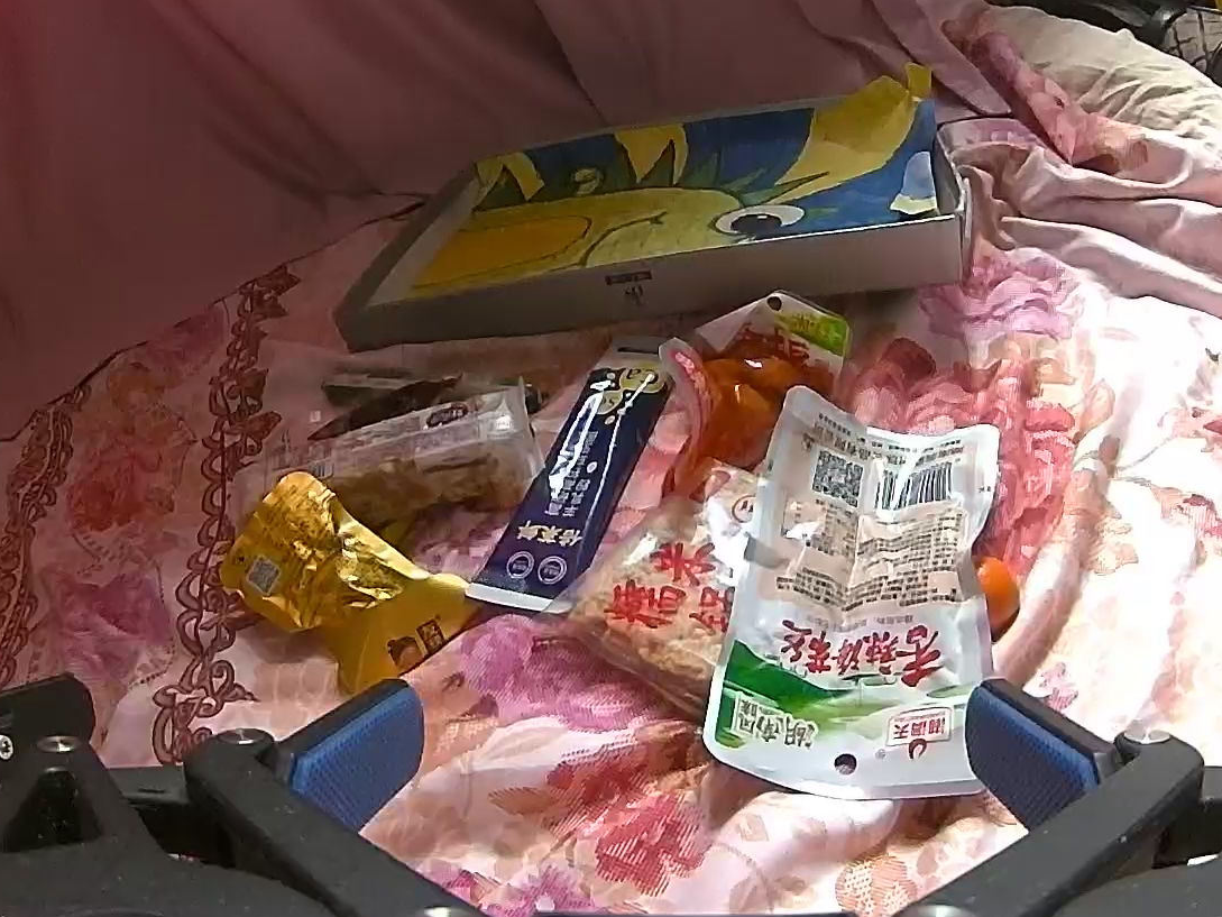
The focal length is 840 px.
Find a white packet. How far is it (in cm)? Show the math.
Location: (855, 656)
Endpoints: (744, 576), (988, 628)
Size in pixels = sqrt((988 - 744)^2 + (628 - 576)^2) = 249 px
Real size ≈ 8.5 cm
Distance = focal length * real size / size in pixels = 840 * 8.5 / 249 = 28.7 cm
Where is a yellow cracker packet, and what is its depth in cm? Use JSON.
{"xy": [301, 565], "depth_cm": 32.2}
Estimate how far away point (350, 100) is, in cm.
60.9
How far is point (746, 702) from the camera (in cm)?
26.3
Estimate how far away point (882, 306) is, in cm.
40.9
